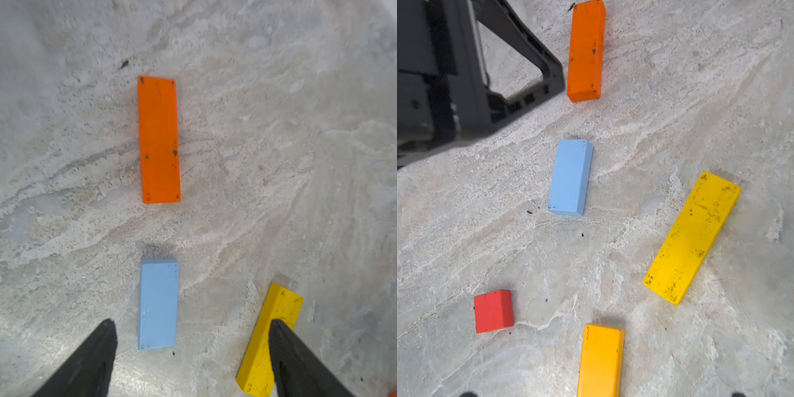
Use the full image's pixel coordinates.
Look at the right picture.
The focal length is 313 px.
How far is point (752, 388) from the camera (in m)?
0.208
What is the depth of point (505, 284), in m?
0.285
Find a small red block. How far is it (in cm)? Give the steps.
Location: (494, 309)
Edge pixels: (475, 313), (512, 309)
Span in the image = sqrt((512 - 475)^2 + (313 - 309)^2) = 37 px
True span ≈ 3.4 cm
Distance from the camera = focal length * true span / span in the image = 313 * 3.4 / 37 = 28.8 cm
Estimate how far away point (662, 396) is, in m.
0.225
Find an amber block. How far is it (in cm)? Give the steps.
Location: (600, 372)
Edge pixels: (579, 371), (620, 376)
Span in the image = sqrt((620 - 579)^2 + (376 - 371)^2) = 41 px
True span ≈ 3.1 cm
Distance from the camera = focal length * true span / span in the image = 313 * 3.1 / 41 = 23.7 cm
